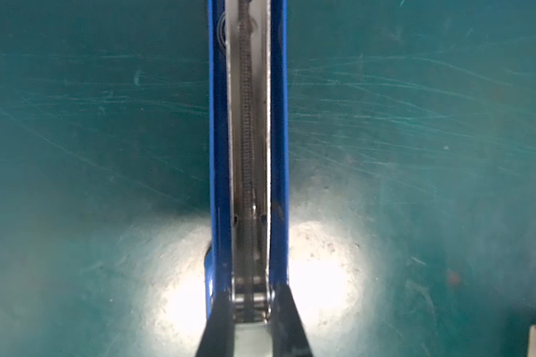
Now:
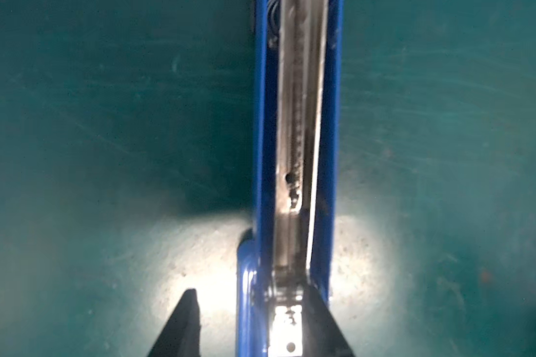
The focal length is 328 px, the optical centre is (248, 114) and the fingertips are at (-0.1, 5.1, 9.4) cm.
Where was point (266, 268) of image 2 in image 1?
[225, 275]
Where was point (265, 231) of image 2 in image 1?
[222, 240]
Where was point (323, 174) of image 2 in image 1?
[276, 182]
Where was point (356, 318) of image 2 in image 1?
[326, 324]
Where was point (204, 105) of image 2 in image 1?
[166, 116]
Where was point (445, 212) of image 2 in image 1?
[409, 216]
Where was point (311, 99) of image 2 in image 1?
[262, 109]
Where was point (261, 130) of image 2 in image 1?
[212, 141]
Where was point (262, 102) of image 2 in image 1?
[212, 113]
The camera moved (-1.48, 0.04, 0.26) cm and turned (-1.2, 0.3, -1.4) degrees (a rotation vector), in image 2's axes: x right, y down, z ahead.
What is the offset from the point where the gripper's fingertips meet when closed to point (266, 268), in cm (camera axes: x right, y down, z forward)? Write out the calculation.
In image 1: (225, 275)
Lens distortion: small
With the camera's turn undone = (225, 275) rotated by (1.2, -0.3, 1.4) degrees = (220, 266)
Disparity in x = 220 - 266 = -46 px
Pixels from centre = 220 - 248 = -28 px
Depth = (focal length * move right - pixels from centre * move ahead) / disparity = (328 * (-1.48) - (-28) * 0.26) / (-46) = (-485.44 - (-7.28)) / (-46) = -478.16 / (-46) = 10.4 cm
Right of the camera: about 0.6 cm
Down from the camera: about 4.5 cm
Offset = (right, down, depth) - fingertips = (0.6, 4.5, 10.4) - (-0.1, 5.1, 9.4) = (0.7, -0.6, 1.0) cm
Would closing now pinch that exact spot? maybe
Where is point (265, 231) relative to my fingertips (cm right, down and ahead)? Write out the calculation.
In image 1: (222, 240)
Lens distortion: small
With the camera's turn undone = (222, 240) rotated by (1.2, -0.3, 1.4) degrees = (218, 232)
Disparity in x = 218 - 265 = -47 px
Pixels from centre = 218 - 248 = -30 px
Depth = (focal length * move right - pixels from centre * move ahead) / disparity = (328 * (-1.48) - (-30) * 0.26) / (-47) = (-485.44 - (-7.8)) / (-47) = -477.64 / (-47) = 10.2 cm
Right of the camera: about 0.5 cm
Down from the camera: about 3.3 cm
Offset = (right, down, depth) - fingertips = (0.5, 3.3, 10.2) - (-0.1, 5.1, 9.4) = (0.6, -1.8, 0.8) cm
Would closing now pinch that exact spot? maybe
